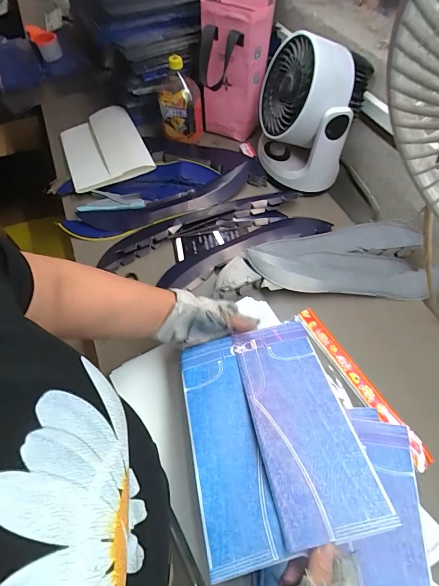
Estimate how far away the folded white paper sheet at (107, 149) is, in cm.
86.3
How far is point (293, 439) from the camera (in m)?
0.420
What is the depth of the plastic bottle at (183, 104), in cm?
80.8
